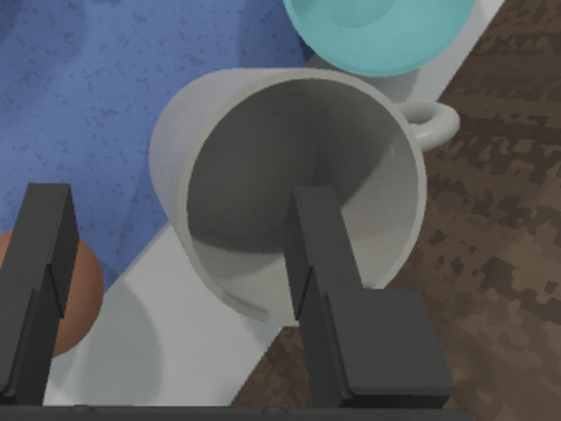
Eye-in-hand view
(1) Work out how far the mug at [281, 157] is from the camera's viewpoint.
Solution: roughly 26.8 cm
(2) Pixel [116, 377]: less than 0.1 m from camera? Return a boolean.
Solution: false
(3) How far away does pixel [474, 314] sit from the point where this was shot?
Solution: roughly 59.4 cm
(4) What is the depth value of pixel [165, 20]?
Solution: roughly 23.5 cm
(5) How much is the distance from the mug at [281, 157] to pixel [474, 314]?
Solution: roughly 39.7 cm
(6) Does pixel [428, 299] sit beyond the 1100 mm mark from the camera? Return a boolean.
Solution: false
